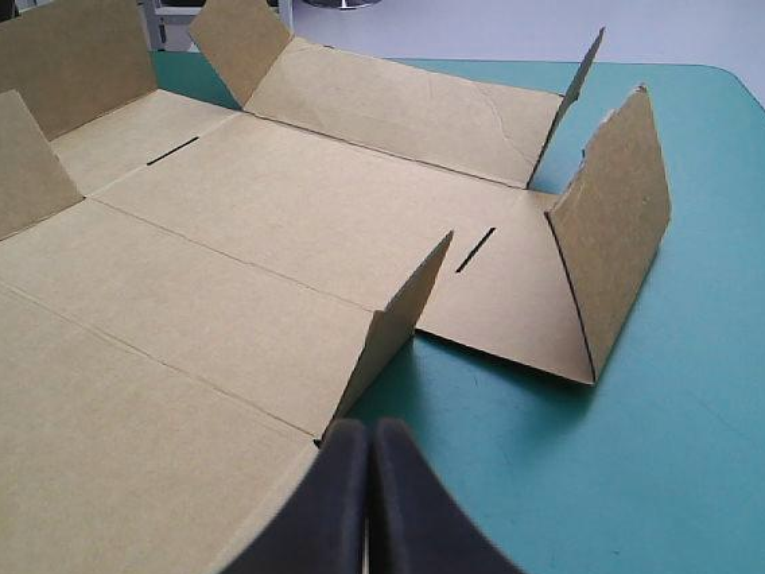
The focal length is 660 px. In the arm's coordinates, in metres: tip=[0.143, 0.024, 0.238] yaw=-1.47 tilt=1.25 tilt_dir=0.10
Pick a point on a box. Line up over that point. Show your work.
Box: at (228, 229)
Spot straight below the gripper: below the picture
Offset right in the picture ≈ -0.095 m
Offset up in the picture ≈ 0.309 m
Picture right, in the arm's axes = (cos(yaw), sin(yaw)) = (cos(-1.47), sin(-1.47)) = (0.101, -0.995)
Picture up, in the arm's axes = (-sin(yaw), cos(yaw)) = (0.995, 0.101)
Move = offset right × picture right + offset up × picture up = -0.095 × (0.101, -0.995) + 0.309 × (0.995, 0.101) = (0.298, 0.126) m
Target = tip + move = (0.143, 0.024) + (0.298, 0.126) = (0.441, 0.150) m
Length of the move = √(0.298² + 0.126²) = 0.324 m
Lined up before the move (within 0.02 m)? 0.324 ≥ 0.02, so no
